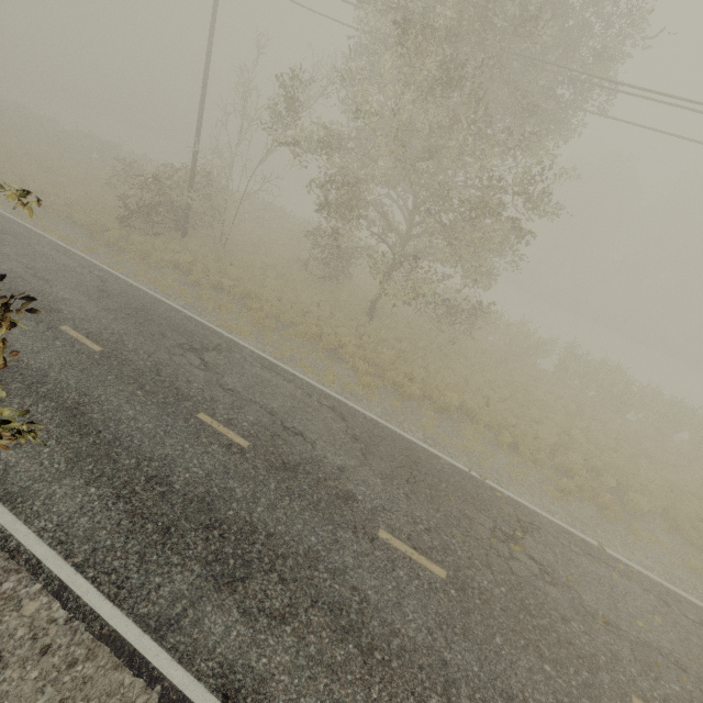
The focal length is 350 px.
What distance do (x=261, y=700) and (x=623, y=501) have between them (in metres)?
12.2

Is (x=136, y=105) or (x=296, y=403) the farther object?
(x=136, y=105)

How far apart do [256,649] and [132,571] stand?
225 cm

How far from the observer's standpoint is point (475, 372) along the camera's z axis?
1606 centimetres

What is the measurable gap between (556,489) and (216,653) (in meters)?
10.2

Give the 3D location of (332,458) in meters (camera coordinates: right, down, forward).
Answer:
(-0.48, 2.65, 8.69)

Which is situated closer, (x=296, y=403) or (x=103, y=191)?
(x=296, y=403)

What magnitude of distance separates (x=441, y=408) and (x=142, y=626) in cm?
999

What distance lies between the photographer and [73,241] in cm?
1516

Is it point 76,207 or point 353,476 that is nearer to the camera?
point 353,476

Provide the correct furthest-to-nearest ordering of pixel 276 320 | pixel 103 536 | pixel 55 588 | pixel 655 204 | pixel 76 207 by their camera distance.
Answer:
pixel 655 204, pixel 76 207, pixel 276 320, pixel 103 536, pixel 55 588

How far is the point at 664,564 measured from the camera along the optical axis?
955cm

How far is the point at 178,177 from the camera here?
19.5 m

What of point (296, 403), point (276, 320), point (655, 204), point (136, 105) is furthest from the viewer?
point (136, 105)

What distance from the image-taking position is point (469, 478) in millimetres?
9789

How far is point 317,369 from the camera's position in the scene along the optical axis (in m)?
12.5

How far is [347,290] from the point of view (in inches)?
793

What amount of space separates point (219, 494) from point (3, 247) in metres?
12.9

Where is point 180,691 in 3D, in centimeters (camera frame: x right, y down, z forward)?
(-222, 442, 457)
